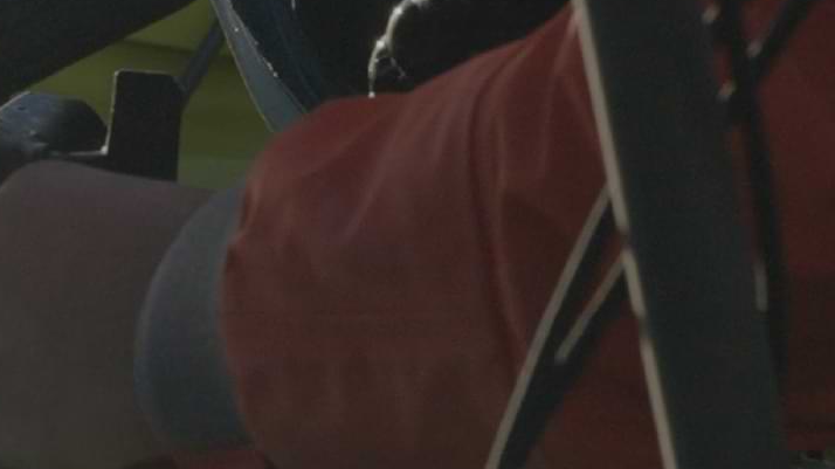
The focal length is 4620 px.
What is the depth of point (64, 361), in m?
1.220
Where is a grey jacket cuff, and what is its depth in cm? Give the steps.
Position in the image: (190, 338)
Endpoints: (183, 450), (218, 191)
Apparent size = √((218 - 183)² + (450 - 191)²) = 261 px
Actual size ≈ 6.7 cm
Distance = focal length · actual size / apparent size = 4620 · 6.7 / 261 = 118.6 cm
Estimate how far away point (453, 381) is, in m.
1.115
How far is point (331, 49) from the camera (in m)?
1.561
